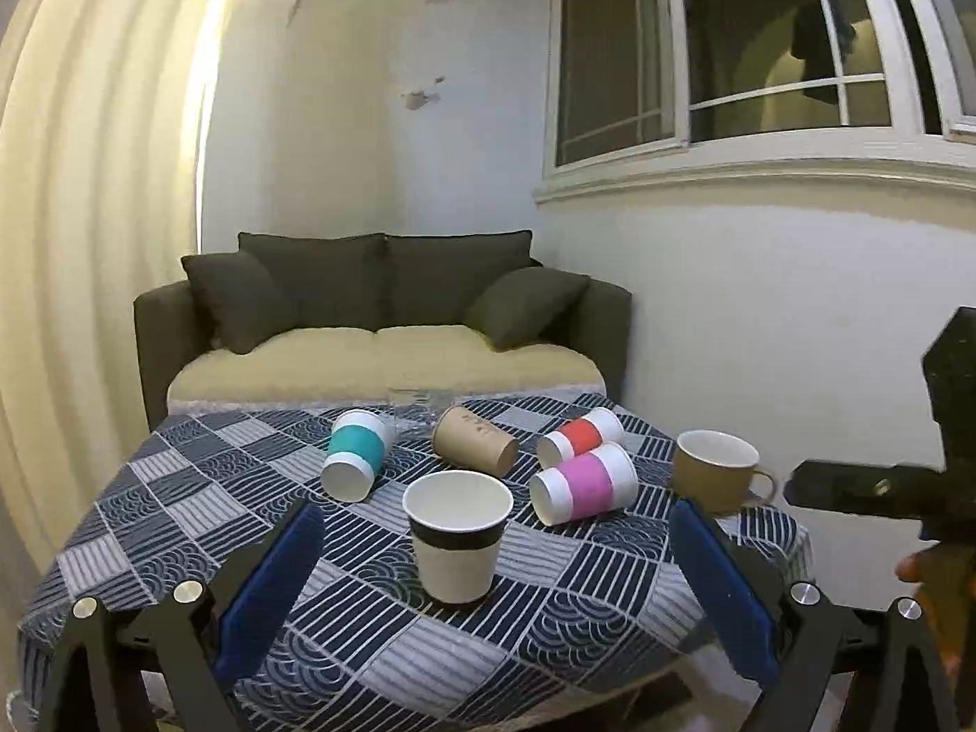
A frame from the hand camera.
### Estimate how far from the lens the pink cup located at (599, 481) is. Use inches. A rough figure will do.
It's 16 in away.

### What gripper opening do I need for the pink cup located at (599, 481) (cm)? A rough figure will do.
Roughly 6 cm.

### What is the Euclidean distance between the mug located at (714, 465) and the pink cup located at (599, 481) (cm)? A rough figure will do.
Around 13 cm.

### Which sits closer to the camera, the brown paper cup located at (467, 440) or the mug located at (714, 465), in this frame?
The mug is closest.

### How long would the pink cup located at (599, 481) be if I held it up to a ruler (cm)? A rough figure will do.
close to 10 cm

